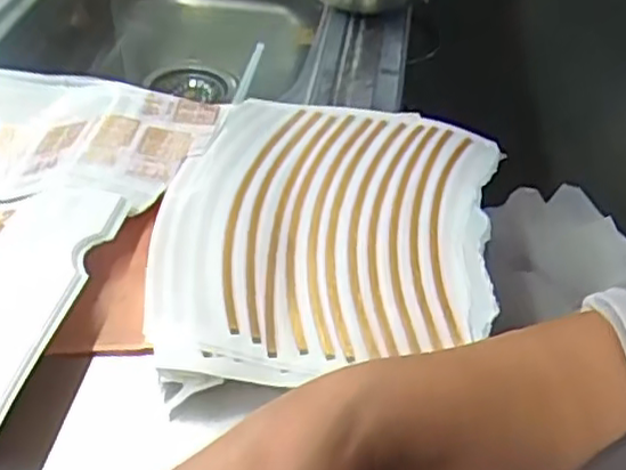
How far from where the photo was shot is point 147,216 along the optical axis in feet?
1.589

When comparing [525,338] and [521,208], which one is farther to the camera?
[521,208]

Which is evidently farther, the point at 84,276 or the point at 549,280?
the point at 549,280

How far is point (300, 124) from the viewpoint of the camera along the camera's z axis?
55.6cm

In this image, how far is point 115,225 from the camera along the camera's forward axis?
46.1 centimetres

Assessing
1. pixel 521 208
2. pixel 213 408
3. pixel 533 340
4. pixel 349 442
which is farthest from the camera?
pixel 521 208

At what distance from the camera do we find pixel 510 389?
0.299 meters

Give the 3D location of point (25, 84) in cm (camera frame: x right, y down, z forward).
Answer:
(-23.9, -12.5, 61.7)

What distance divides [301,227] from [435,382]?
0.693ft

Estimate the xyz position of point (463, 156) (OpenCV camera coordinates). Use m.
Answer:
(0.109, -0.057, 0.532)

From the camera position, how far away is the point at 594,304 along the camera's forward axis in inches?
14.13

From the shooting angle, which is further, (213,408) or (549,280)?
(549,280)

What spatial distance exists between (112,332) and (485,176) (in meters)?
0.276

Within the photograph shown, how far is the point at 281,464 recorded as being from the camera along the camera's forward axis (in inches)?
9.19

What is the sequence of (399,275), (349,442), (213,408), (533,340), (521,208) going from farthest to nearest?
1. (521,208)
2. (399,275)
3. (213,408)
4. (533,340)
5. (349,442)

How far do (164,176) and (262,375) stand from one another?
0.189 metres

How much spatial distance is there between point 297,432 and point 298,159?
0.298 metres

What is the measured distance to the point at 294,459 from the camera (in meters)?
0.235

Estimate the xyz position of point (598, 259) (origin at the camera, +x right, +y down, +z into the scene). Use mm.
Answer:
(429, 37, 1103)

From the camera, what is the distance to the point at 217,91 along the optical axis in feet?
2.646

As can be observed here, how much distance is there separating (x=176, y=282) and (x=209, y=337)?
1.90 inches

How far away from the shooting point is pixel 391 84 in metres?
0.632

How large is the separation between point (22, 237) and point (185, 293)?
0.114 meters
